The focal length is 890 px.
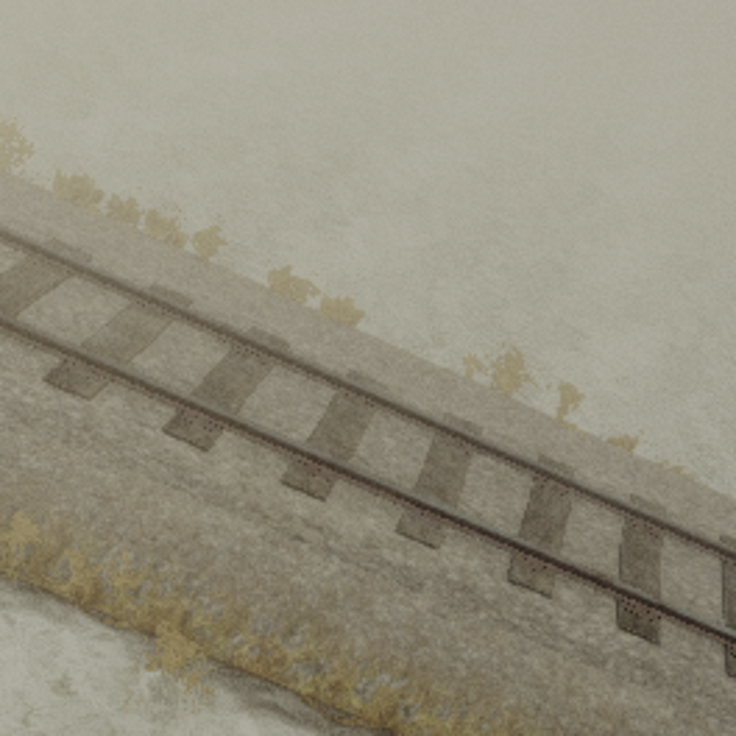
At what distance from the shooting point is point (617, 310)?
18251 millimetres

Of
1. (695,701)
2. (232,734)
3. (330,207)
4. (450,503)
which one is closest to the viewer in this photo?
(232,734)

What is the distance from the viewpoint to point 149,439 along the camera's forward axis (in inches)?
409

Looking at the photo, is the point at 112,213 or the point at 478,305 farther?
the point at 478,305

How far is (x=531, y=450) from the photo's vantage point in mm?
12166

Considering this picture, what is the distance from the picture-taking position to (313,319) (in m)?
13.4

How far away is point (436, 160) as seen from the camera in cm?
2153

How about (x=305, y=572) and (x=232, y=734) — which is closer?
(x=232, y=734)

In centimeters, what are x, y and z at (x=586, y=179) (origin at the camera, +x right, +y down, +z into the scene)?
(596, -499, 2369)

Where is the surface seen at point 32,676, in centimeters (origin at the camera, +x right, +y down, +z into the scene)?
(-313, 297, 889)

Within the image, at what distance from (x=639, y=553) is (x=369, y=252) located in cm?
831

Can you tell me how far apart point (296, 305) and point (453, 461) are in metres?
3.75

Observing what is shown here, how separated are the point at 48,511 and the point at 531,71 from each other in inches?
986

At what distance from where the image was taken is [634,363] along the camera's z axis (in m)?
16.7

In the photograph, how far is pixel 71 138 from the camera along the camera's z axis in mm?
17289

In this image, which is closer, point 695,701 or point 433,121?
point 695,701

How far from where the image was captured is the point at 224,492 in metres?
10.1

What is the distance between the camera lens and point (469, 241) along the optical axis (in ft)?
61.4

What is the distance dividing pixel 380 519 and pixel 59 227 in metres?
6.45

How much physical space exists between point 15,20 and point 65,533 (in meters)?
15.0

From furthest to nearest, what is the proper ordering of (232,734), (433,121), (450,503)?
(433,121)
(450,503)
(232,734)

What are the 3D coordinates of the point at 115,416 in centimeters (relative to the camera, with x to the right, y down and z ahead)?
(-273, 59, 1051)

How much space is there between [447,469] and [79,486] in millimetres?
4242
